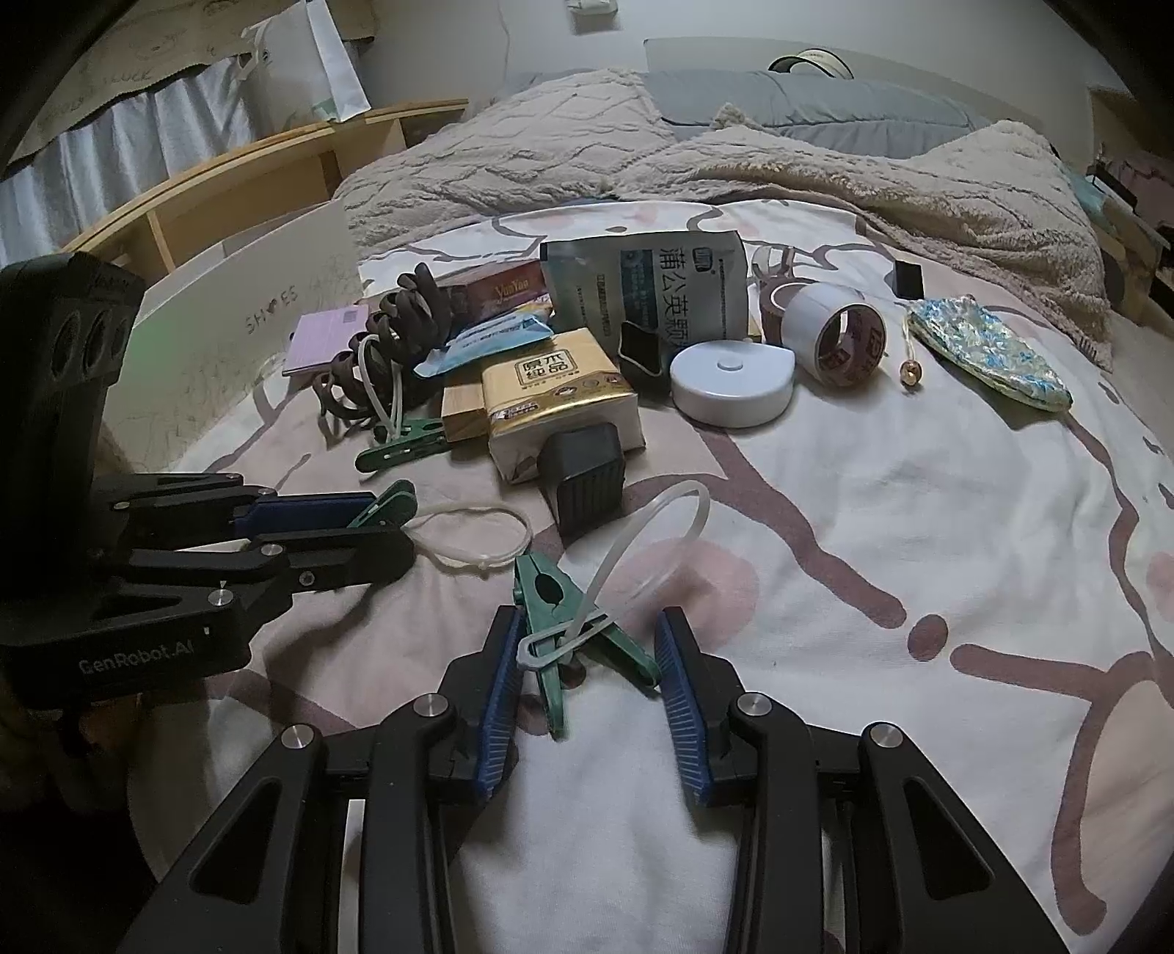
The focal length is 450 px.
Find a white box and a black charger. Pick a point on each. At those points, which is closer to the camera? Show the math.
White box: at (243, 331), depth ≈ 27.1 cm
Black charger: at (588, 478), depth ≈ 13.4 cm
Comparison: 13.4 < 27.1
Answer: black charger
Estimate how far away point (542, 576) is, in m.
0.12
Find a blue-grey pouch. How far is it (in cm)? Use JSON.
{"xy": [654, 287], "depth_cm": 18.8}
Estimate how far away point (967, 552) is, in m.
0.11
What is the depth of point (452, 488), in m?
0.17
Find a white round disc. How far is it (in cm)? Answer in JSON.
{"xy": [734, 375], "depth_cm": 17.0}
